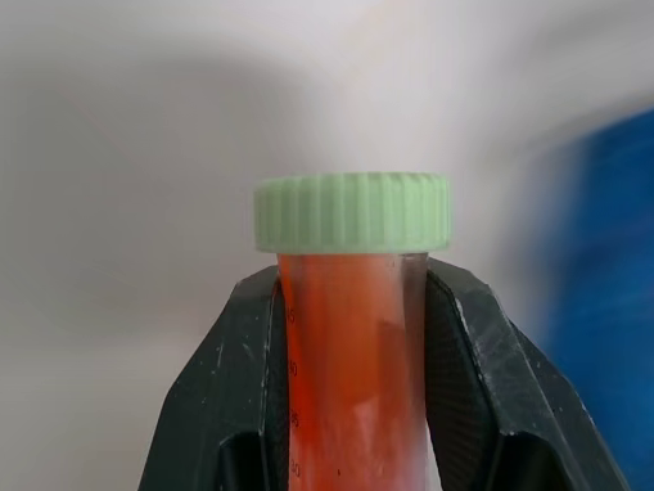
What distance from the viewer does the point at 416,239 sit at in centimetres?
8.0

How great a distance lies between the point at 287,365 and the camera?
8.7cm

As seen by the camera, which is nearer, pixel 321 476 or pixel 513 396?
pixel 513 396

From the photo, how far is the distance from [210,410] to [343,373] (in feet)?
0.082

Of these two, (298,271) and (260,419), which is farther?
(298,271)

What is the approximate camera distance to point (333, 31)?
0.143 m

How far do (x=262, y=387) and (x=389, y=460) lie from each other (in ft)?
0.095

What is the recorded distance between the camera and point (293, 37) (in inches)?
5.53

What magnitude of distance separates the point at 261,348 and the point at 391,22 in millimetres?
114

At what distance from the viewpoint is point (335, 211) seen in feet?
0.256

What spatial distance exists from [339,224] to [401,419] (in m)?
0.033

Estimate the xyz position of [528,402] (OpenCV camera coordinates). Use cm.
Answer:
(2.4, 1.9, 6.2)

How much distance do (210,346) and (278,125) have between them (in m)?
0.081

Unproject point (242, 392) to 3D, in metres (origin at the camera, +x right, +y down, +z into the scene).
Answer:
(-0.011, 0.019, 0.064)

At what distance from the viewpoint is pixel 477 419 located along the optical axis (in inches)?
2.51

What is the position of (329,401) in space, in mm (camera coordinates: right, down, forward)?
(0, 25, 82)

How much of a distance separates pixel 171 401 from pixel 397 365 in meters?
0.036

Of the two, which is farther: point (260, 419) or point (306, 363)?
point (306, 363)

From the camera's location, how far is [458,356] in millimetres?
71

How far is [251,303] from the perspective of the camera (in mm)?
80

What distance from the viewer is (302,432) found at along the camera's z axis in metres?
0.086
